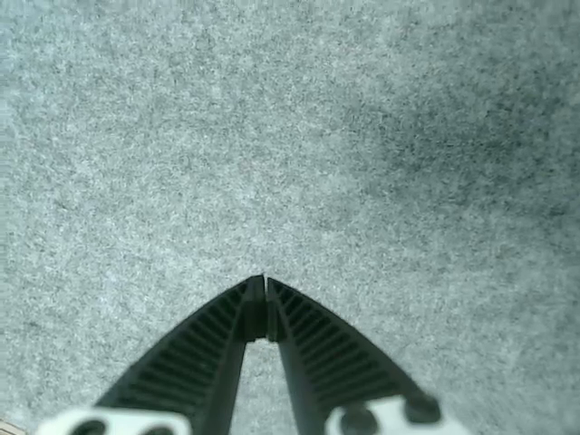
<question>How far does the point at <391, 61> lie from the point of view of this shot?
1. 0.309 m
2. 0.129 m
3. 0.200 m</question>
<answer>3. 0.200 m</answer>
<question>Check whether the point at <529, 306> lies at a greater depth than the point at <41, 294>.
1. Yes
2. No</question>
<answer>2. No</answer>
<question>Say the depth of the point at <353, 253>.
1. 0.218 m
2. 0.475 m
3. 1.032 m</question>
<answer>1. 0.218 m</answer>
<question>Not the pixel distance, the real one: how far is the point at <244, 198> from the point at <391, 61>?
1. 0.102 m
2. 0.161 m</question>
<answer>1. 0.102 m</answer>
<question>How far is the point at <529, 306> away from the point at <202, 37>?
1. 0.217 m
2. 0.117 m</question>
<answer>1. 0.217 m</answer>
